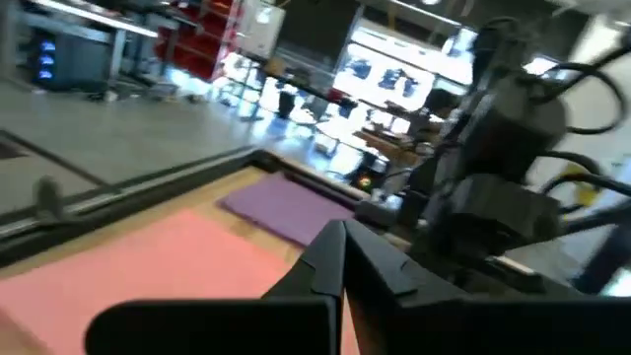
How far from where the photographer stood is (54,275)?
0.896ft

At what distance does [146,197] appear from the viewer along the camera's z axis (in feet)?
1.37

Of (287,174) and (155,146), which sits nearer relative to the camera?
(287,174)

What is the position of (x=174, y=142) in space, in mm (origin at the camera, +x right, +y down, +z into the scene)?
(-1289, -339, 2855)

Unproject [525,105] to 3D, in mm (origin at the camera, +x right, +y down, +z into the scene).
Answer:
(166, -60, 253)

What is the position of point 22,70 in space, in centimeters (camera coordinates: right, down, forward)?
(-261.8, -97.3, 280.5)

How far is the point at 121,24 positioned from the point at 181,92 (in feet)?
4.32

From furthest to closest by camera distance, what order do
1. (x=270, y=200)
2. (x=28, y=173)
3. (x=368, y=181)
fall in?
1. (x=368, y=181)
2. (x=28, y=173)
3. (x=270, y=200)

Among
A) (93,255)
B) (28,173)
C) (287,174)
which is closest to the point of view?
(93,255)

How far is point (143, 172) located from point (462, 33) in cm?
363.4

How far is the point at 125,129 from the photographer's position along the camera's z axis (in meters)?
2.70

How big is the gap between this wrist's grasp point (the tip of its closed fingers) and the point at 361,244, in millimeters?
25

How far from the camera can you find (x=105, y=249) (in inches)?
12.69

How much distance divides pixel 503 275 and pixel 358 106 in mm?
3746

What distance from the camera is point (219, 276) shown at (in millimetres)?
353

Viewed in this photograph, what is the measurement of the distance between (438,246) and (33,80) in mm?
3732

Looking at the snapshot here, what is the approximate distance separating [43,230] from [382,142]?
1.94 meters

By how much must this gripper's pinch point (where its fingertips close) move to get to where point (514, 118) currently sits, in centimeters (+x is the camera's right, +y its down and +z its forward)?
(13.9, -6.6, 13.2)

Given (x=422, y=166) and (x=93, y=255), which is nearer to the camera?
(x=93, y=255)

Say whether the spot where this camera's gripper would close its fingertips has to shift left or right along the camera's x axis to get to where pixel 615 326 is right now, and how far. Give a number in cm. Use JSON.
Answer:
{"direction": "right", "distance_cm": 2.4}

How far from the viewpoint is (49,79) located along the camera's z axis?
279.8 centimetres

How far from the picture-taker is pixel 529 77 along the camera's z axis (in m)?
0.28

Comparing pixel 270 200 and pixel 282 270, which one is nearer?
pixel 282 270

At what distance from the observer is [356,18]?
154.91 inches

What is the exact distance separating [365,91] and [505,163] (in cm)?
398.1

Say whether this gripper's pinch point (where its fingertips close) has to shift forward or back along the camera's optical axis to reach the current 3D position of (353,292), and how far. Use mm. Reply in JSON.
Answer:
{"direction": "back", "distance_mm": 22}

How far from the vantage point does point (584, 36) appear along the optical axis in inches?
135.94
